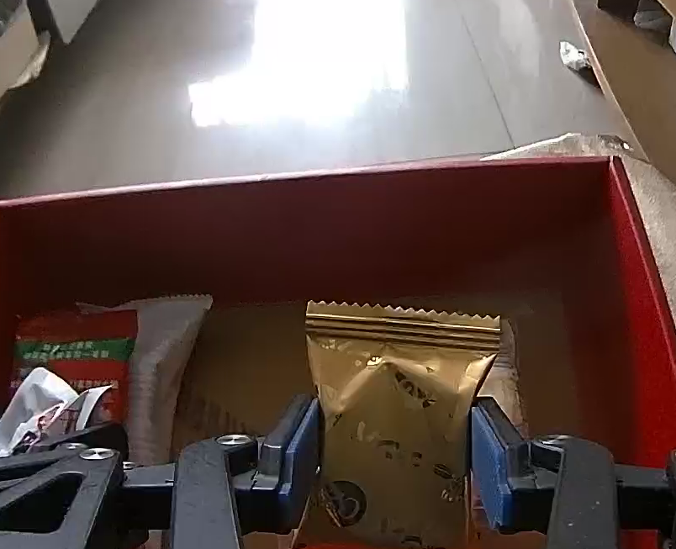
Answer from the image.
How much distance separates the camera from the point at (195,219)? Give it in cm. -> Roughly 25.3 cm.
Measure how far the point at (222,409) and the point at (559,334) are from each other. Give it in cm. -> ~14.3 cm
Find the real distance, not the image one, between the point at (546,291) and the point at (312,456). Give it in cm. -> Just about 16.8 cm.
Which is the far one, the point at (559,334) or the point at (209,90)? -> The point at (209,90) is deeper.
How far from the camera would you say the point at (312,456) is? Give it in cm. -> That's 11.9 cm.
